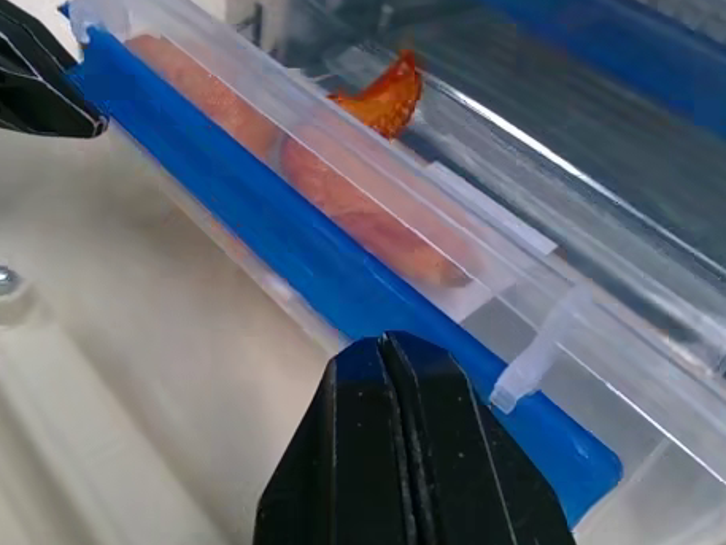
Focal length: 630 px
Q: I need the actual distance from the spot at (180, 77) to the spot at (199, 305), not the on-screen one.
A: Around 7.8cm
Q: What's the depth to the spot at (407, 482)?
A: Around 6.2cm
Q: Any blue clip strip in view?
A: Yes
